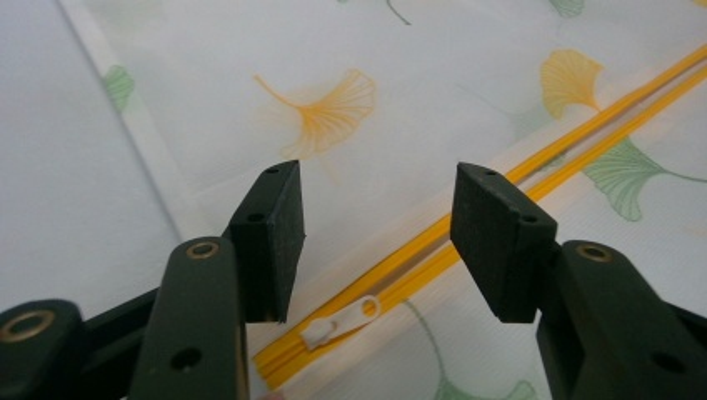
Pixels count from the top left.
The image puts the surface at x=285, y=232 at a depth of 88 millimetres.
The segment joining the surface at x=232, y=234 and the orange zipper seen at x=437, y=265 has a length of 84 millimetres.
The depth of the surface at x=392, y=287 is 130 millimetres.
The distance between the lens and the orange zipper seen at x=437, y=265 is 135 millimetres.
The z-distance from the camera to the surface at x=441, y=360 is 119 millimetres.
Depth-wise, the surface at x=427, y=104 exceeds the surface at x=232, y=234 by 93 millimetres.
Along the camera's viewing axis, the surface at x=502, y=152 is 160 millimetres out.
